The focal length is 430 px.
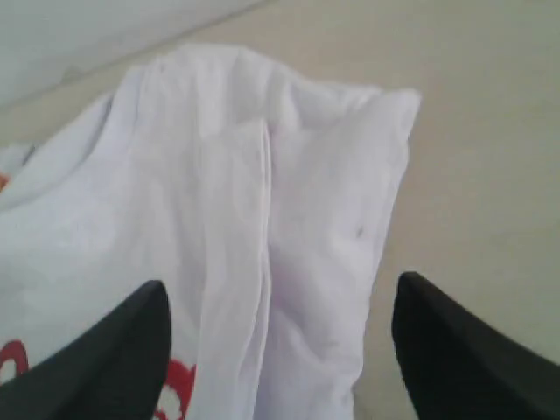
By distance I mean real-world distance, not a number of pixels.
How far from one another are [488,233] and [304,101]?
0.349ft

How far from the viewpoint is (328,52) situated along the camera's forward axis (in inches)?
9.46

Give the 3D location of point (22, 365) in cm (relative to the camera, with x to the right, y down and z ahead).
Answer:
(-16.0, 10.8, 27.2)

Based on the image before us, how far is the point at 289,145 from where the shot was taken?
0.230m

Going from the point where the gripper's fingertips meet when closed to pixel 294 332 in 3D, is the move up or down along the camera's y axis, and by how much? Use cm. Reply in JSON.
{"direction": "down", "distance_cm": 3.4}

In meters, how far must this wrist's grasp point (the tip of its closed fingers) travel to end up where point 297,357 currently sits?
0.094

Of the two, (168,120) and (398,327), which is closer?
(398,327)

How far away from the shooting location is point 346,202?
206 mm

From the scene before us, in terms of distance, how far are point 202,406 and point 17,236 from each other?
15.3 centimetres

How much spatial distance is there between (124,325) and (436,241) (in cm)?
14.7

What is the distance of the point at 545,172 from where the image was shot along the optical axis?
7.17 inches

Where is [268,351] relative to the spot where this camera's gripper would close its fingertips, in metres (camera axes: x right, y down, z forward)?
(-0.006, 0.044, 0.091)

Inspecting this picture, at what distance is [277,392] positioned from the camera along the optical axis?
200 mm

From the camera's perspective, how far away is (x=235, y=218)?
0.236m

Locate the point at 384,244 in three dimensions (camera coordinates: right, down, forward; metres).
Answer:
(0.050, 0.025, 0.203)

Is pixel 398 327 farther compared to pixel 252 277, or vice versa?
pixel 252 277

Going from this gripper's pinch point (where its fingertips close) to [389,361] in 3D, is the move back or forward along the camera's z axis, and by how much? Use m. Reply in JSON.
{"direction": "forward", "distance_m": 0.070}

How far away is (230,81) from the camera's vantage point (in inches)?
9.61

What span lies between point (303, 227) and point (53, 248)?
0.516 ft

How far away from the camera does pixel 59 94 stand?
1.090 feet

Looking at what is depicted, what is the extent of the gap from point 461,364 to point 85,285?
0.799 feet

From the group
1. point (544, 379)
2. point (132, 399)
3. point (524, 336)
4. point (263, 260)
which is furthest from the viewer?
point (263, 260)

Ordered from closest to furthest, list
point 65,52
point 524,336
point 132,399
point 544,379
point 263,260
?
point 544,379, point 132,399, point 524,336, point 263,260, point 65,52

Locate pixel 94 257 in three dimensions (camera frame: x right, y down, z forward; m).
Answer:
(-0.113, 0.041, 0.268)

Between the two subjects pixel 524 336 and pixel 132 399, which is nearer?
pixel 132 399

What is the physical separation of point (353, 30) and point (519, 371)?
20.3 cm

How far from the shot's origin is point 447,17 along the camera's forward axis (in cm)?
21.7
